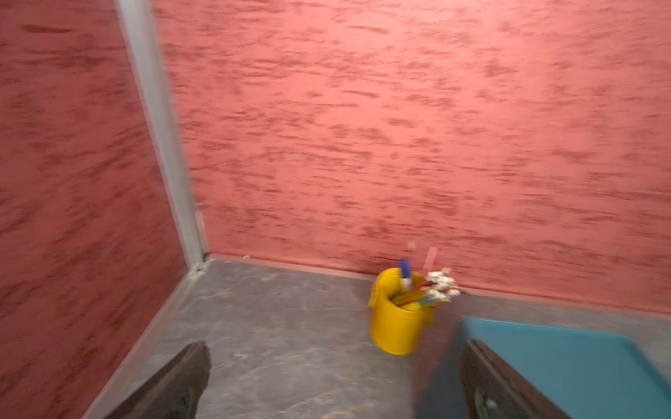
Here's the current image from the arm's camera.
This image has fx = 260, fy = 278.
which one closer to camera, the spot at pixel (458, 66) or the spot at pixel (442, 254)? spot at pixel (458, 66)
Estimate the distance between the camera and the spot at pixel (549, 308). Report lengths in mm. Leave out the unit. 606
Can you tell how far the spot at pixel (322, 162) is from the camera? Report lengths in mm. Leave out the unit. 517
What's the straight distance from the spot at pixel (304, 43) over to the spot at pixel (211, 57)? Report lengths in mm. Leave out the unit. 162
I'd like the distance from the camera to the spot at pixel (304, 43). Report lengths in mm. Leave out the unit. 416
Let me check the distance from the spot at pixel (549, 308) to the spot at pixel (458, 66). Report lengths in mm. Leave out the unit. 550
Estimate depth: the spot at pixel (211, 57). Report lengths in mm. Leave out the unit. 440
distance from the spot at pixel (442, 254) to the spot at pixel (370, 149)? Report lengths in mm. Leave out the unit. 297
